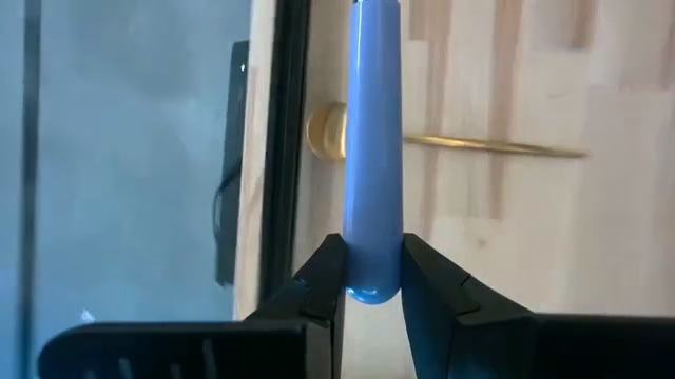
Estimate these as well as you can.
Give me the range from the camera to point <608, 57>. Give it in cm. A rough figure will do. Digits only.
20

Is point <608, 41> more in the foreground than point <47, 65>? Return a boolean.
true

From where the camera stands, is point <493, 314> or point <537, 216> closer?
point <493, 314>

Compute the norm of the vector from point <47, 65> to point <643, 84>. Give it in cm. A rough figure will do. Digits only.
140

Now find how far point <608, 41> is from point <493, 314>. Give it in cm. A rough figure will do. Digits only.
23

